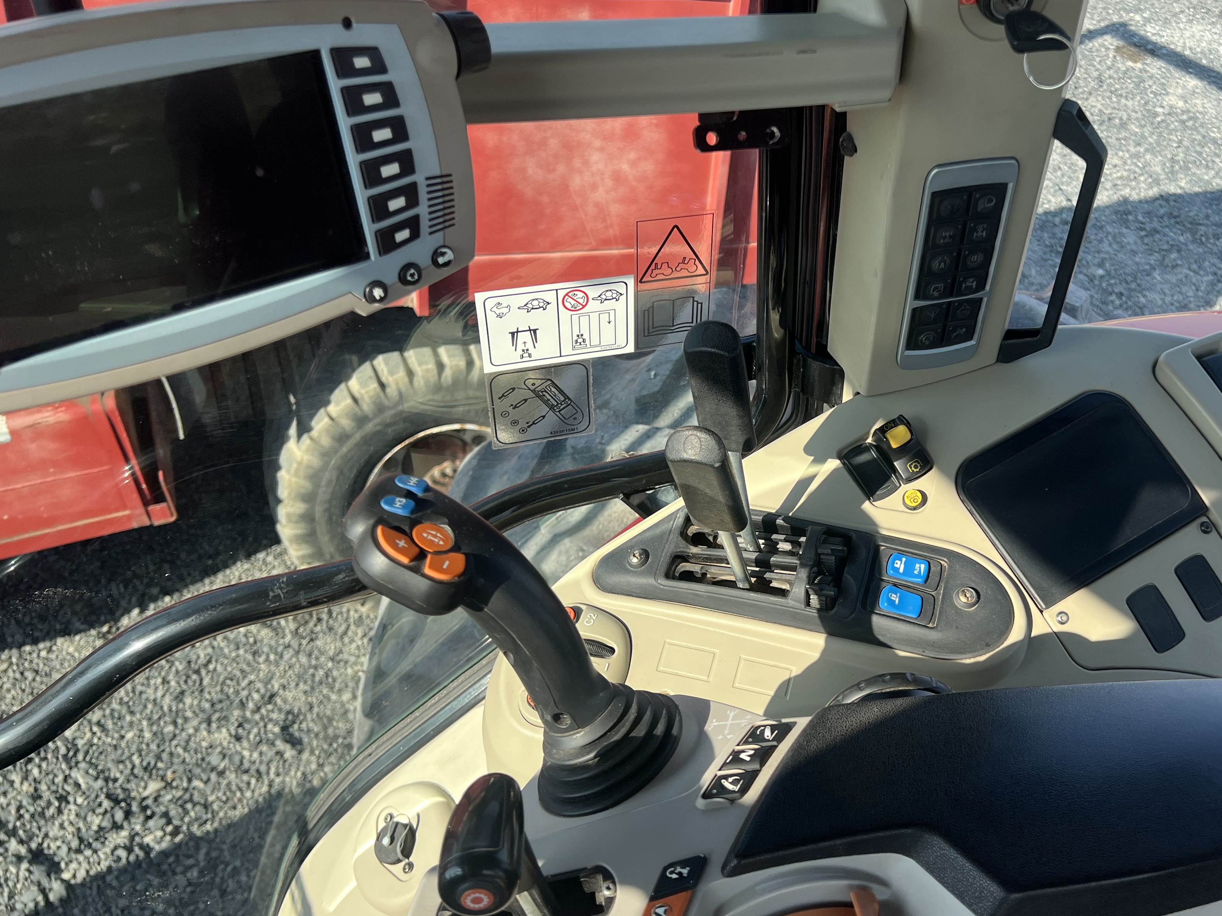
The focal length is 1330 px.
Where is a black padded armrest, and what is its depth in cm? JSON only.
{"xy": [1124, 792], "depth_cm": 59.8}
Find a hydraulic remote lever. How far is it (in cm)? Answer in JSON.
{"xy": [524, 632], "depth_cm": 58.3}
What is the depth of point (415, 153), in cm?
57.2
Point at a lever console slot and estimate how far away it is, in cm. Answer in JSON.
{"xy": [822, 583], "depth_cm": 80.3}
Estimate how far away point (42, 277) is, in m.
0.52
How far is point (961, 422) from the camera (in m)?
0.87
